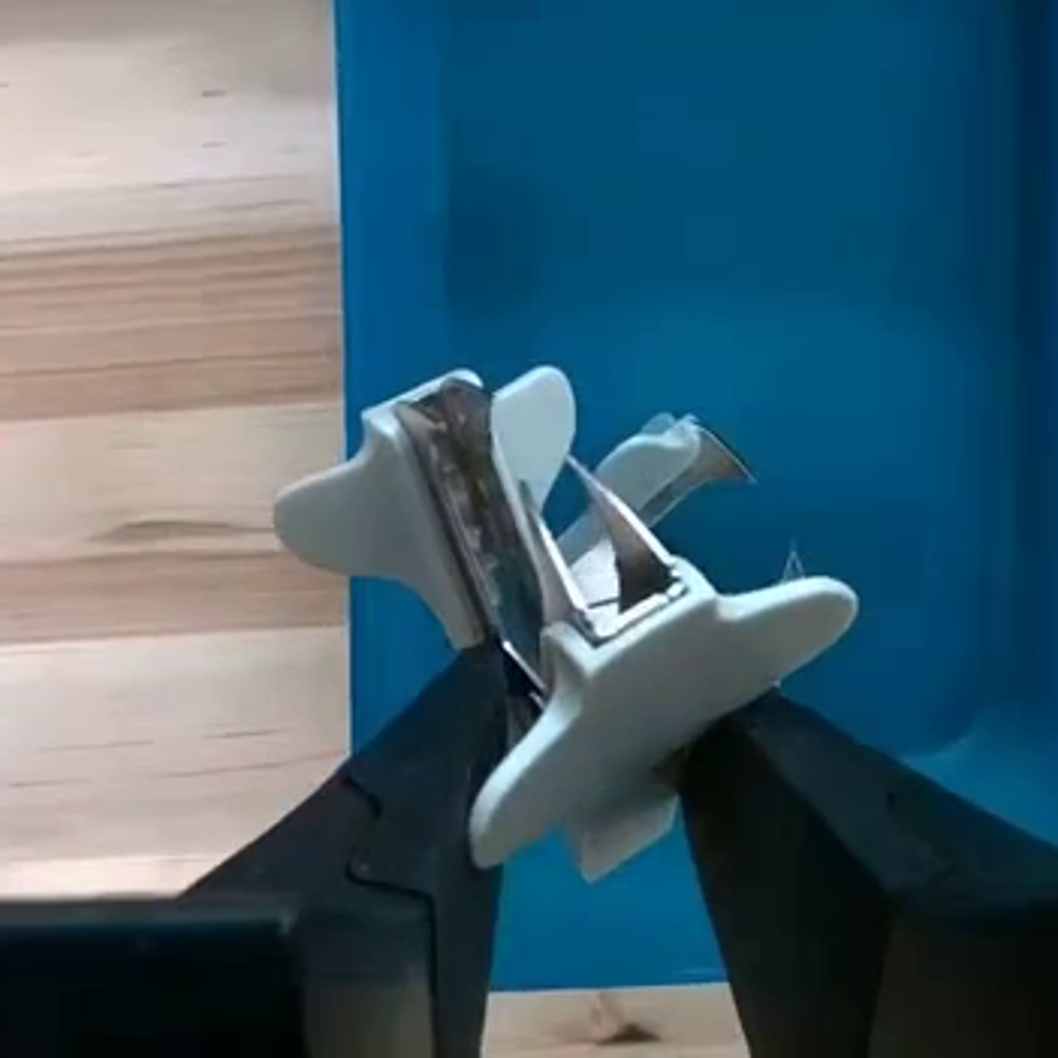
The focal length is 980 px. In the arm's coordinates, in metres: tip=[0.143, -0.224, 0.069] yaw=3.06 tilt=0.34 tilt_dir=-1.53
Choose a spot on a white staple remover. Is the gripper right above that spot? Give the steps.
White staple remover: at (553, 577)
Spot straight below the gripper: (600, 685)
Error right in the picture ≈ -0.005 m
Error up in the picture ≈ 0.013 m
Picture right, in the arm's axes = (cos(yaw), sin(yaw)) = (cos(3.06), sin(3.06)) = (-0.997, 0.082)
Picture up, in the arm's axes = (-sin(yaw), cos(yaw)) = (-0.082, -0.997)
Move = error right * picture right + error up * picture up = -0.005 * (-0.997, 0.082) + 0.013 * (-0.082, -0.997) = (0.004, -0.013) m
New position = tip + move = (0.143, -0.224) + (0.004, -0.013) = (0.147, -0.237) m
Distance to move = sqrt(0.004^2 + (-0.013)^2) = 0.014 m
Lined up (within 0.02 m)? 0.014 < 0.02, so yes
